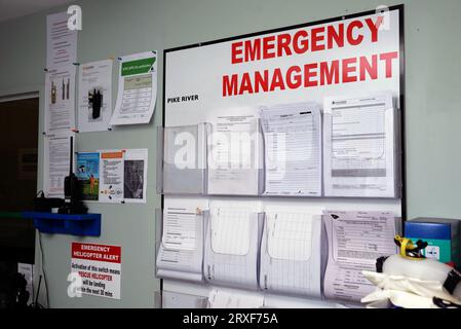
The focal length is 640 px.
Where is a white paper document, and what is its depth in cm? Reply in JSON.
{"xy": [359, 146], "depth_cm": 198.1}
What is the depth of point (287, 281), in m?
2.07
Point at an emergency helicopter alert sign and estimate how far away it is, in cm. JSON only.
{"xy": [98, 268], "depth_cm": 255.8}
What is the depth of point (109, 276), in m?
2.53
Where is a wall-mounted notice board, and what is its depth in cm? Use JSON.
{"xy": [281, 102], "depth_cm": 215.4}
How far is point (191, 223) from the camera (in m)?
2.29
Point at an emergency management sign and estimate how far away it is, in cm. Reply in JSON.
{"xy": [287, 65], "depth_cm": 214.8}
